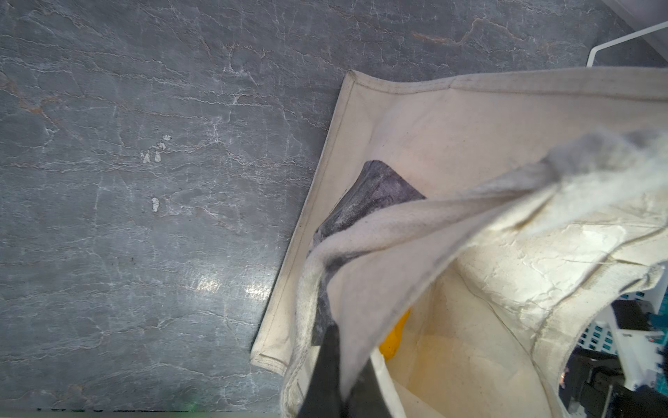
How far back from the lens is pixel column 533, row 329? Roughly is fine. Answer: From where the picture was taken, pixel column 533, row 329 is about 26 centimetres away.
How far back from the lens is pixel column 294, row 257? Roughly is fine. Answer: From where the picture was taken, pixel column 294, row 257 is about 30 centimetres away.
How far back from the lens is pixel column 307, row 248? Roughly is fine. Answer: From where the picture was taken, pixel column 307, row 248 is about 30 centimetres away.
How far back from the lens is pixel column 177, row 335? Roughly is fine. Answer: From where the picture was taken, pixel column 177, row 335 is about 28 centimetres away.
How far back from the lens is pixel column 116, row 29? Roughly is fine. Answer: From where the picture was taken, pixel column 116, row 29 is about 23 centimetres away.
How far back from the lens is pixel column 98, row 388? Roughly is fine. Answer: From where the picture was taken, pixel column 98, row 388 is about 26 centimetres away.
